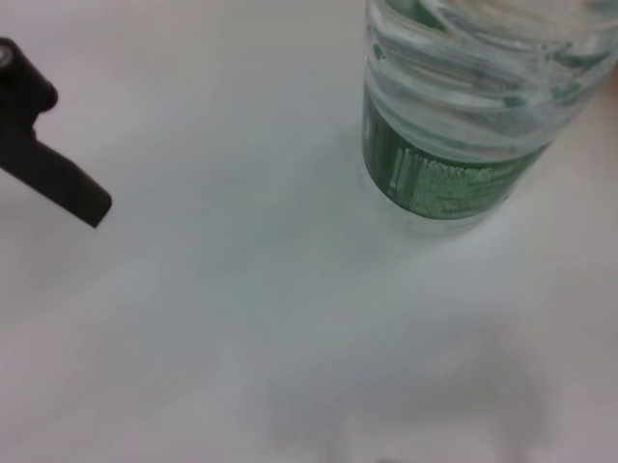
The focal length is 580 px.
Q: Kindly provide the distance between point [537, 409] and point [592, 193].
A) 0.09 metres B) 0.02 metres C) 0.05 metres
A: A
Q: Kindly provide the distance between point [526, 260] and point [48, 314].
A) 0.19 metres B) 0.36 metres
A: A
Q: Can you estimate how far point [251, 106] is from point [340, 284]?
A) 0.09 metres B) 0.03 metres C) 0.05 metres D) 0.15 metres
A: A
